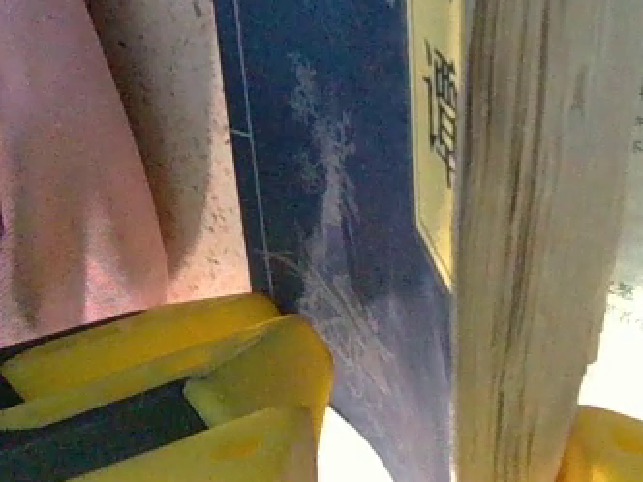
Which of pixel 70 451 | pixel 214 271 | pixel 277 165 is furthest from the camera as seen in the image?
pixel 214 271

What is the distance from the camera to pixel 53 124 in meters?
0.193

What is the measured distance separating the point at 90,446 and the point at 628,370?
0.323 feet

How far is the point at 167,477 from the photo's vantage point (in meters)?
0.078

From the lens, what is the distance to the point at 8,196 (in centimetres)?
19.5

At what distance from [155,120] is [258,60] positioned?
5.7 cm

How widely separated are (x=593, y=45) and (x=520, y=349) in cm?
3.2

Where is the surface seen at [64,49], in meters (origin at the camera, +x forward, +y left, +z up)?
(0.189, 0.062, 0.047)

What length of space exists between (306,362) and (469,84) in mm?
101

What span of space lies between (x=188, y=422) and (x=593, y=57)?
0.093 metres

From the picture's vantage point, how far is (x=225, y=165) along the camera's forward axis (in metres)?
0.203

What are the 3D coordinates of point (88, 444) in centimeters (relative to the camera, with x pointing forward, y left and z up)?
(13.0, 3.7, -3.2)

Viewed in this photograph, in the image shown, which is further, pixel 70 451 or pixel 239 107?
pixel 239 107

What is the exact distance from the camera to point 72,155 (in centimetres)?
19.9

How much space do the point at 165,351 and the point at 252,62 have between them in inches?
2.74

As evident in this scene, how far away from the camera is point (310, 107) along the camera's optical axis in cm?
15.7

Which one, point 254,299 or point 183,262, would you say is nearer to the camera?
point 254,299

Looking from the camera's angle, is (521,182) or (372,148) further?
(372,148)

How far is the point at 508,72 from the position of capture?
0.225 ft

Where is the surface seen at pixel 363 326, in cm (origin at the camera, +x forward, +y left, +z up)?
(16.9, -0.9, -1.8)

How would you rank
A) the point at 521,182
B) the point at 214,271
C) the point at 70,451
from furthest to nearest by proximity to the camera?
the point at 214,271 → the point at 70,451 → the point at 521,182

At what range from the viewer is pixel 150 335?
18.7 cm

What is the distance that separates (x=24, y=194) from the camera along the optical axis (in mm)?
196
